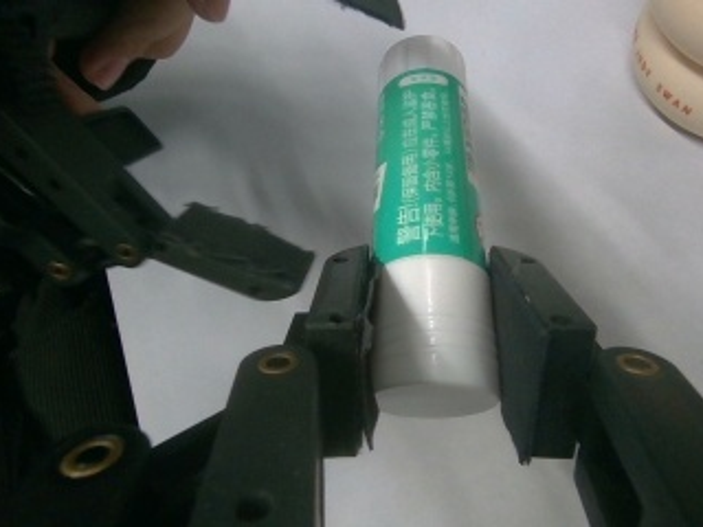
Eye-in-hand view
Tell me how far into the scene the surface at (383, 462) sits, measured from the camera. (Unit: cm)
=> 18.2
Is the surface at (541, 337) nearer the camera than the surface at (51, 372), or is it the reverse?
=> surface at (541, 337)
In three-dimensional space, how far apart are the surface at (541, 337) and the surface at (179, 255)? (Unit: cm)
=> 9.7
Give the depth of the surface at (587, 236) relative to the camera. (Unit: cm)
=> 19.0
